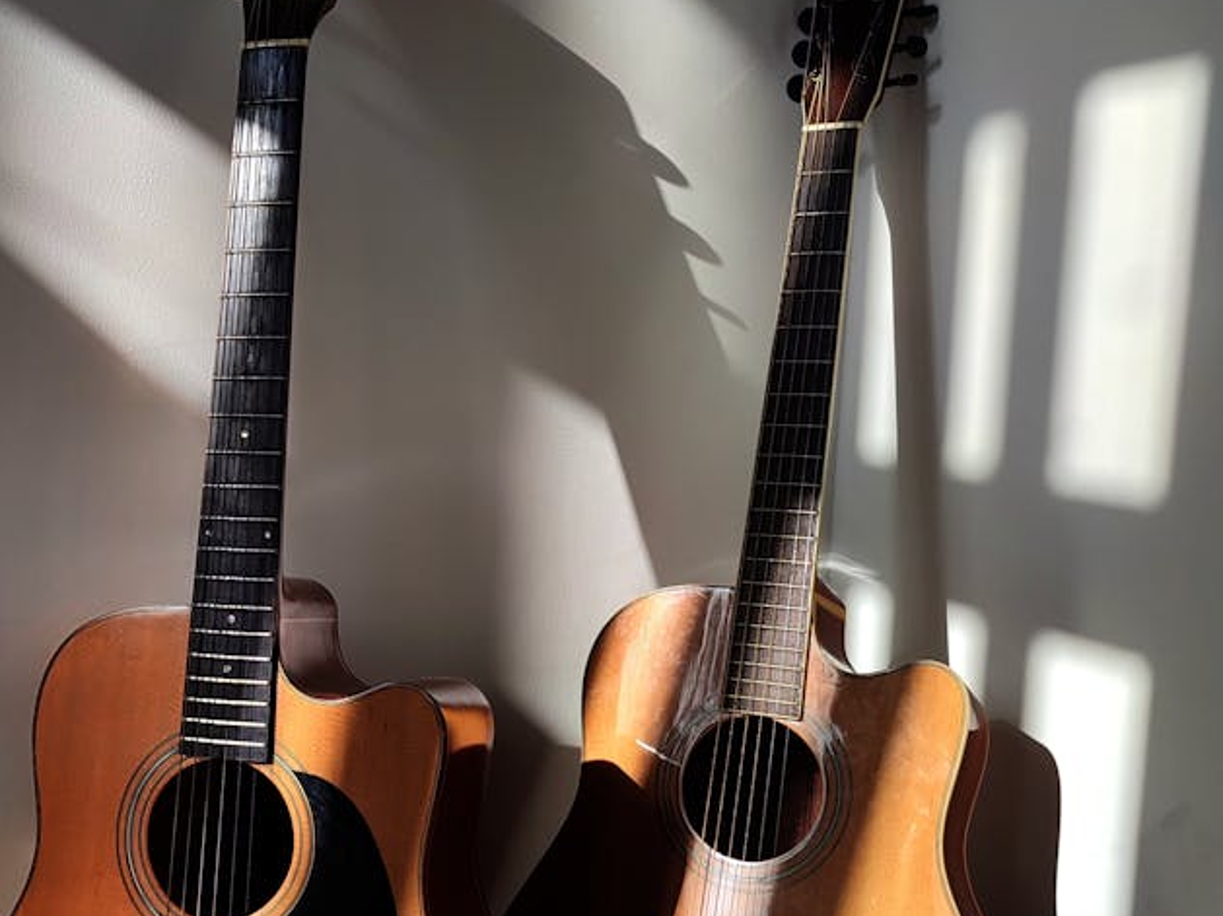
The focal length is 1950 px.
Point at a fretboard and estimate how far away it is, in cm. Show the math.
Position in the image: (249, 426)
Endpoints: (226, 755), (273, 47)
Size in pixels = √((273 − 226)² + (755 − 47)²) = 710 px
Actual size ≈ 46.0 cm
Distance from the camera = focal length × actual size ÷ size in pixels = 1950 × 46.0 ÷ 710 = 126.3 cm
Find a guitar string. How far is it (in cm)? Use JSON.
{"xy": [271, 531], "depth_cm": 125.4}
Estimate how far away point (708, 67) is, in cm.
154.5
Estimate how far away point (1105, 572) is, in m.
1.372
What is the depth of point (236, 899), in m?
1.249
